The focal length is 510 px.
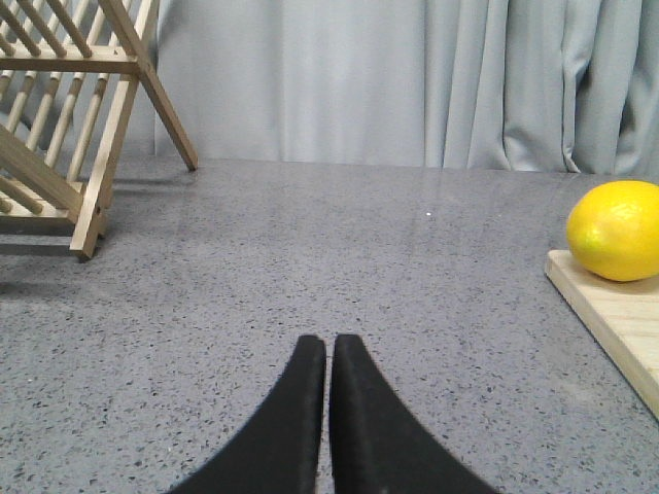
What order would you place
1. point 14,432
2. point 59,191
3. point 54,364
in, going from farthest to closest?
point 59,191, point 54,364, point 14,432

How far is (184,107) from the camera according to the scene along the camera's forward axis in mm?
682

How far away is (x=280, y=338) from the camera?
11.77 inches

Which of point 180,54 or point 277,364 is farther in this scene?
point 180,54

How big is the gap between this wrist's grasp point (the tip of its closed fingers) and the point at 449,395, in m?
0.161

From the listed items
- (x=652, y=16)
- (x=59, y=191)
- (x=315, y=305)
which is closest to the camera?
(x=315, y=305)

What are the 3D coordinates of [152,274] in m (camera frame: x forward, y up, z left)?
(0.372, -0.035, 0.129)

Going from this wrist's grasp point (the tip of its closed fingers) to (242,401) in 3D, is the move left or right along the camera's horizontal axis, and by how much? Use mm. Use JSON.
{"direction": "left", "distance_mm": 42}

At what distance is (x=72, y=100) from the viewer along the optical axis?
0.459 m

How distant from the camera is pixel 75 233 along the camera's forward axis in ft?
1.265

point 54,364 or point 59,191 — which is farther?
point 59,191

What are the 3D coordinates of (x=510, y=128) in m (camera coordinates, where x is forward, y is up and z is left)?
(0.688, 0.132, -0.243)

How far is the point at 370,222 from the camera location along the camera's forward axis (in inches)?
19.12

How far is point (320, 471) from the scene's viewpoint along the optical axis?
0.211 meters

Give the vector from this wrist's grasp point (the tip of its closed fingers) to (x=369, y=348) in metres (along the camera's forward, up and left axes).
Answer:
(0.176, -0.037, -0.023)

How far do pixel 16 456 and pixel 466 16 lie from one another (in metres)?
0.617

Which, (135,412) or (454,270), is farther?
(454,270)

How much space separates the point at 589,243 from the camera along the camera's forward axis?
0.320 m

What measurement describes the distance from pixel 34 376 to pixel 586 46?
64.9 centimetres

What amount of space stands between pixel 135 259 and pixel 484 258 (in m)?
0.278

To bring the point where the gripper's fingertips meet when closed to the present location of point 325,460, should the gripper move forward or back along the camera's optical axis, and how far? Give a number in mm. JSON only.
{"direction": "forward", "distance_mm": 100}

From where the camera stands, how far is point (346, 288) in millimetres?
360

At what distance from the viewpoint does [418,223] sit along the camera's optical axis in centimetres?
48.6

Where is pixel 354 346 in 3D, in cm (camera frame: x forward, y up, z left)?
(10.6, -2.5, -0.5)

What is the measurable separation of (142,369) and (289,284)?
12.2 centimetres

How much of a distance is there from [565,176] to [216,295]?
0.516 meters

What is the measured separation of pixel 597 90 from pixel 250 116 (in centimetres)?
44.7
